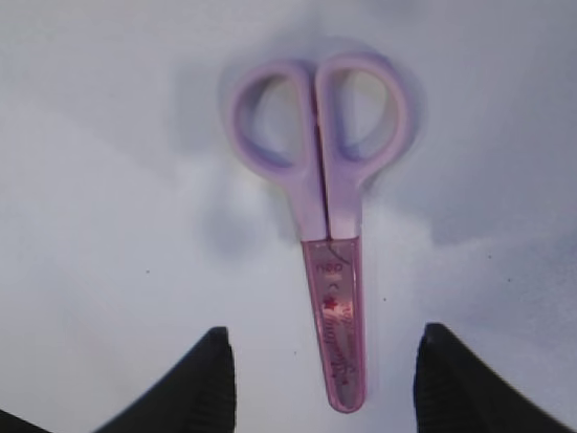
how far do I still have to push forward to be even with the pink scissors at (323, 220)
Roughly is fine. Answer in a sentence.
Along where the gripper points, the separation between its tips and the pink scissors at (323, 220) is 2 in.
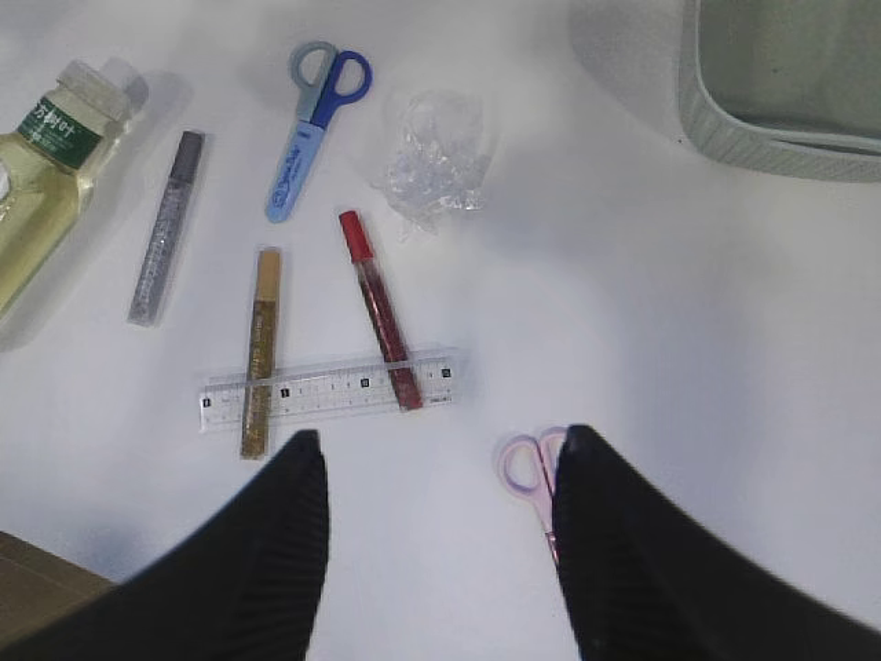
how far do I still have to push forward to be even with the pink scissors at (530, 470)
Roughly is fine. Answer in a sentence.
Along where the gripper points, the separation between its tips and the pink scissors at (530, 470) is 9 in.
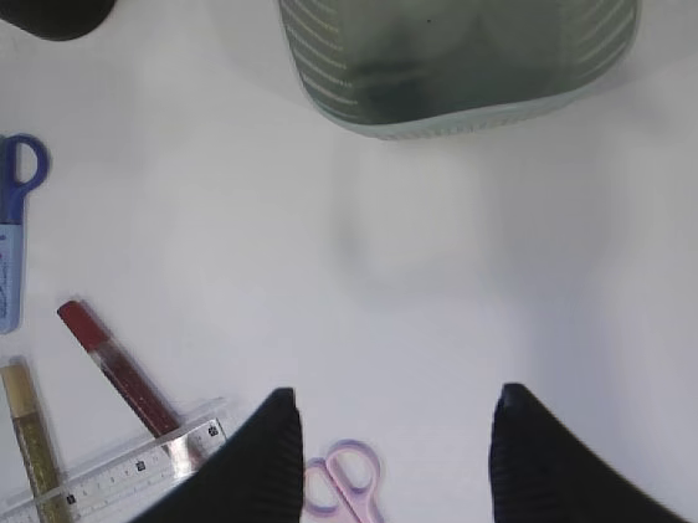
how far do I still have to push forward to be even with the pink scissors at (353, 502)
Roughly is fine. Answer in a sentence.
Along where the gripper points, the separation between its tips and the pink scissors at (353, 502) is 7 in.
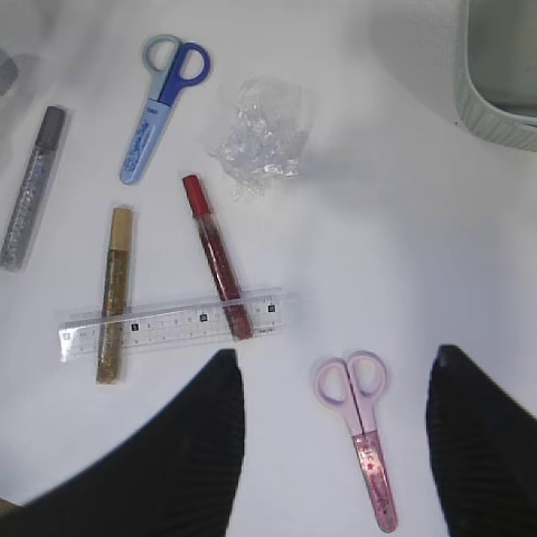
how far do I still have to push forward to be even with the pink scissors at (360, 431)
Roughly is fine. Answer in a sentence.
Along where the gripper points, the separation between its tips and the pink scissors at (360, 431) is 8 in.
